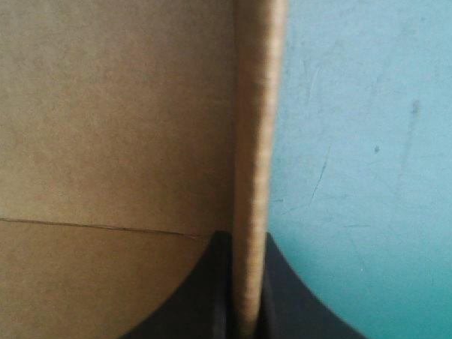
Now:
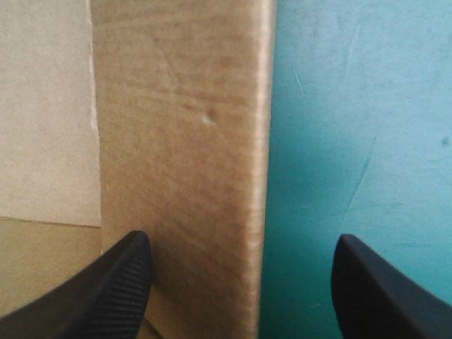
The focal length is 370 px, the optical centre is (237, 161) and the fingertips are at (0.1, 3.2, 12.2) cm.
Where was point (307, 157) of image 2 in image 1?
[282, 162]
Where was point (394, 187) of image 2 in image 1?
[343, 183]
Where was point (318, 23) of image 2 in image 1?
[289, 65]
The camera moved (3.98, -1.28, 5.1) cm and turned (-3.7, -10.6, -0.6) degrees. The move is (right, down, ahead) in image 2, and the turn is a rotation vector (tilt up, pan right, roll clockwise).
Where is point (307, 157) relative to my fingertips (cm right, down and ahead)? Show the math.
In image 1: (282, 162)
Lens distortion: small
With the camera's turn undone = (282, 162) rotated by (3.7, 10.6, 0.6) degrees = (354, 138)
Parallax in x = 354 - 307 = 47 px
Pixels from centre = 354 - 237 = 117 px
Depth = (focal length * move right - pixels from centre * move ahead) / parallax = (370 * 3.98 - 117 * 5.1) / 47 = (1472.6 - 596.7) / 47 = 875.9 / 47 = 18.6 cm
Right of the camera = (x - centre x) * depth / focal length = (307 - 237) * 18.6 / 370 = 3.5 cm
Down from the camera = (y - centre y) * depth / focal length = (157 - 161) * 18.6 / 370 = -0.2 cm
Offset = (right, down, depth) - fingertips = (3.5, -0.2, 18.6) - (0.1, 3.2, 12.2) = (3.4, -3.4, 6.4) cm
Is that point where the fingertips would close? no
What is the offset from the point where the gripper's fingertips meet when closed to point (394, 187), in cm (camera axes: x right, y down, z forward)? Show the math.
In image 1: (343, 183)
Lens distortion: small
With the camera's turn undone = (343, 183) rotated by (3.7, 10.6, 0.6) degrees = (422, 161)
Parallax in x = 422 - 394 = 28 px
Pixels from centre = 422 - 237 = 185 px
Depth = (focal length * move right - pixels from centre * move ahead) / parallax = (370 * 3.98 - 185 * 5.1) / 28 = (1472.6 - 943.5) / 28 = 529.1 / 28 = 18.9 cm
Right of the camera = (x - centre x) * depth / focal length = (394 - 237) * 18.9 / 370 = 8.0 cm
Down from the camera = (y - centre y) * depth / focal length = (187 - 161) * 18.9 / 370 = 1.3 cm
Offset = (right, down, depth) - fingertips = (8.0, 1.3, 18.9) - (0.1, 3.2, 12.2) = (7.9, -1.9, 6.7) cm
Is that point where the fingertips would close? no
